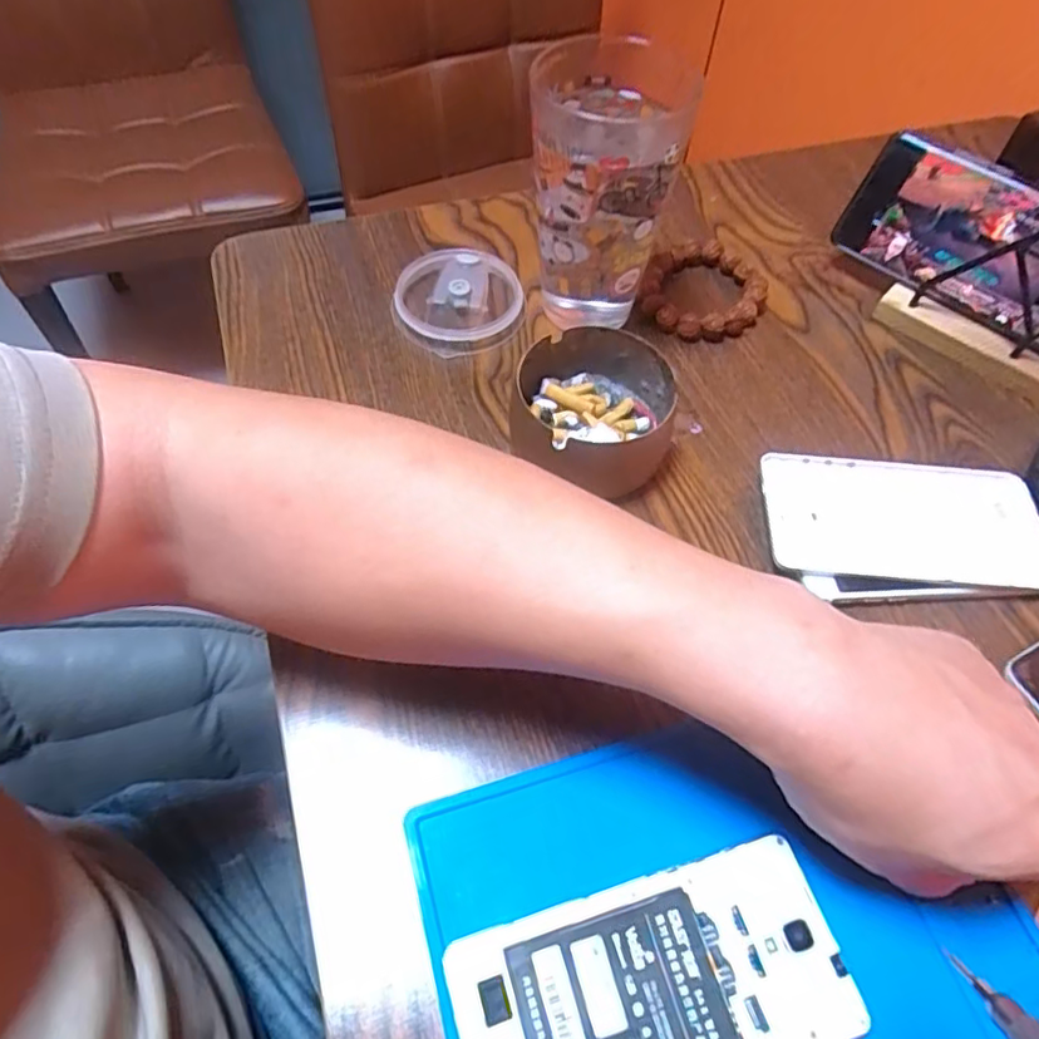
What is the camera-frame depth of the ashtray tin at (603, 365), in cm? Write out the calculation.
Edge pixels: (605, 328), (605, 499)
True size across the line of sight ≈ 9.3 cm
Apparent size = 499 - 328 = 171 px
Focal length ≈ 720 px
Depth = focal length * true size / apparent size = 720 * 9.3 / 171 = 39.2 cm
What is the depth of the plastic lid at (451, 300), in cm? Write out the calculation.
Edge pixels: (393, 300), (524, 300)
True size across the line of sight ≈ 8.4 cm
Apparent size = 524 - 393 = 131 px
Depth = focal length * true size / apparent size = 720 * 8.4 / 131 = 46.2 cm
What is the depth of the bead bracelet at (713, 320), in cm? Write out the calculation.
Edge pixels: (638, 294), (767, 293)
True size across the line of sight ≈ 8.6 cm
Apparent size = sqrt((767 - 638)^2 + (294 - 293)^2) = 129 px
Depth = focal length * true size / apparent size = 720 * 8.6 / 129 = 48.0 cm
